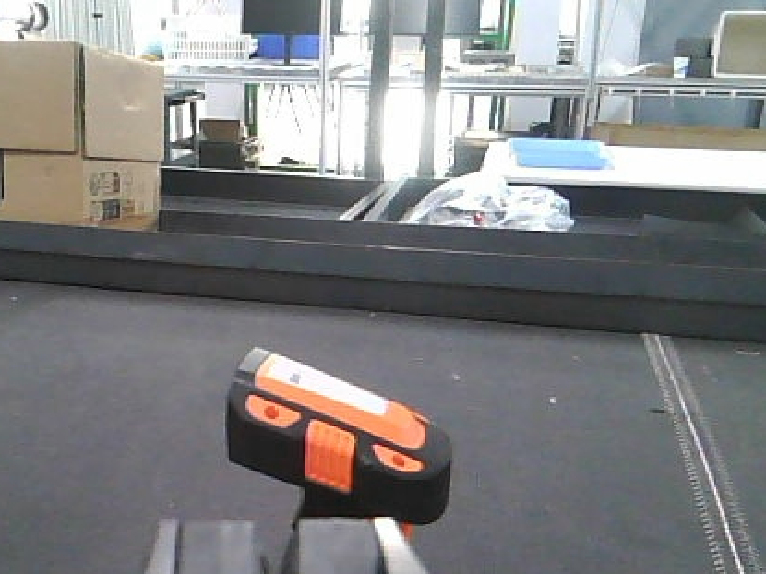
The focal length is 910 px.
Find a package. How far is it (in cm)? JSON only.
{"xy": [469, 202], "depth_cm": 174.3}
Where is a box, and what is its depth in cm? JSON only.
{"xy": [19, 130], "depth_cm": 114.8}
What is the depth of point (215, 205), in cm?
194.2
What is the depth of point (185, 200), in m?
2.006
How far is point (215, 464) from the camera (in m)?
0.718
